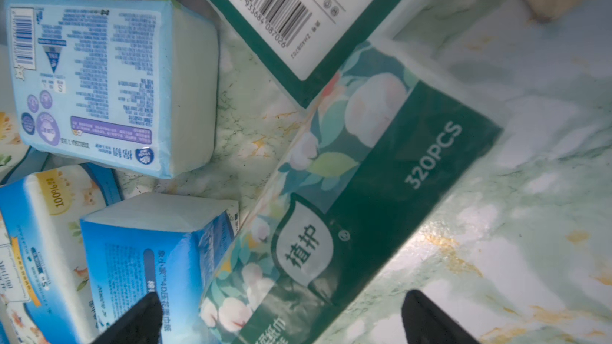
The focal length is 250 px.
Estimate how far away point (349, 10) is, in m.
0.111
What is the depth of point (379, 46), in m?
0.081
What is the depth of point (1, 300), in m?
0.205
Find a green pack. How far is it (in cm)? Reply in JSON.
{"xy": [369, 196], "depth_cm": 8.7}
